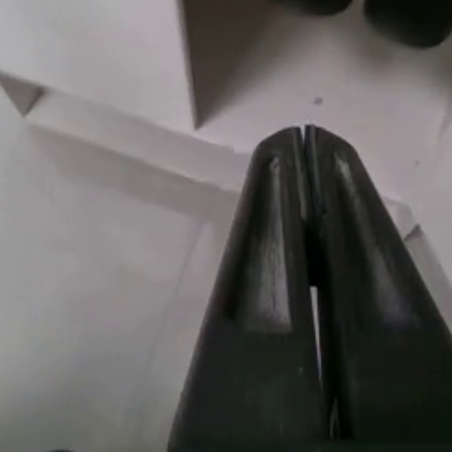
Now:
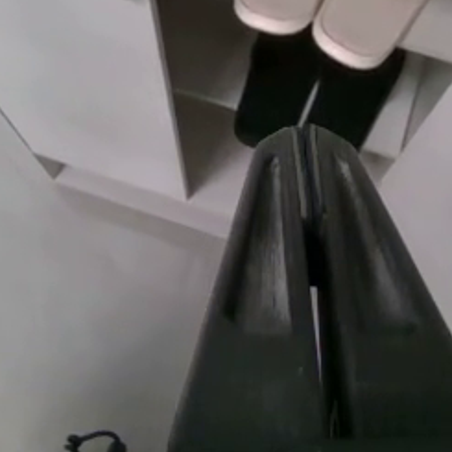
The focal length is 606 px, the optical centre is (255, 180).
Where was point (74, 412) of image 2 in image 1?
[36, 419]
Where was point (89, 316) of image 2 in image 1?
[62, 291]
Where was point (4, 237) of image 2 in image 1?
out of view
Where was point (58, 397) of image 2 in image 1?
[15, 398]
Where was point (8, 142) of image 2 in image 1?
out of view
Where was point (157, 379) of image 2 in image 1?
[150, 375]
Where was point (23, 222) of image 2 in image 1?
out of view
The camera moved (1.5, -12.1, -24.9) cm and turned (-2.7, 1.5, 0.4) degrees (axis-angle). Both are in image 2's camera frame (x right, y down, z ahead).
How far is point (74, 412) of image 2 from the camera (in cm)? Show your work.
Match in image 1: (36, 419)
Lens distortion: small
With the camera's turn undone = (36, 419) rotated by (2.7, -1.5, -0.4) degrees = (23, 390)
Parallax in x = 23 - 74 = -51 px
Pixels from centre = 23 - 255 = -232 px
Depth = (focal length × move right - pixels from centre × move ahead) / parallax = (606 × 1.5 - (-232) × (-24.9)) / (-51) = (909 - 5776.8) / (-51) = -4867.8 / (-51) = 95.4 cm
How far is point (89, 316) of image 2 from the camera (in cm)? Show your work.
Match in image 1: (62, 291)
Lens distortion: small
With the camera's turn undone = (62, 291) rotated by (2.7, -1.5, -0.4) degrees = (47, 264)
Parallax in y = 264 - 316 = -52 px
Pixels from centre = 264 - 180 = 84 px
Depth = (focal length × move down - pixels from centre × move ahead) / parallax = (606 × (-12.1) - 84 × (-24.9)) / (-52) = (-7332.6 - (-2091.6)) / (-52) = -5241 / (-52) = 100.8 cm
